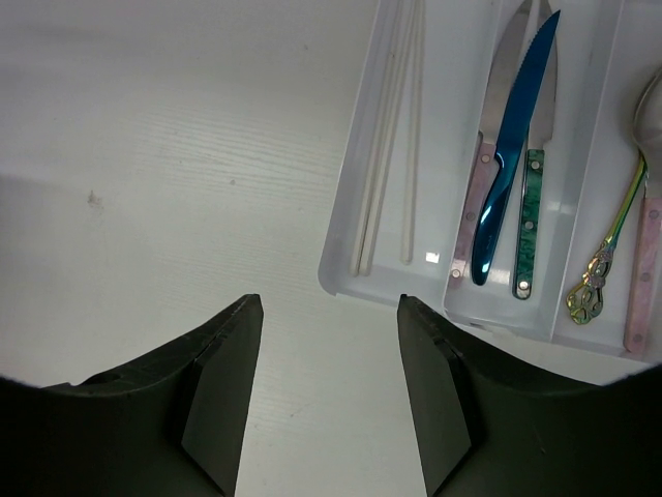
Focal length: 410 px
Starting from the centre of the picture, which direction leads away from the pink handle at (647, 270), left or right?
left

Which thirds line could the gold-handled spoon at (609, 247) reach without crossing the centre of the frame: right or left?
right

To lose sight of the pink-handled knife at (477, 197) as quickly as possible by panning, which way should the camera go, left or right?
left

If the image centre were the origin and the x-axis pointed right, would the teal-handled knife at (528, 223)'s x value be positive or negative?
positive

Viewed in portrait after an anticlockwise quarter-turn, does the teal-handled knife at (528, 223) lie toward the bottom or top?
top

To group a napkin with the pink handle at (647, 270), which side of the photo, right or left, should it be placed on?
right

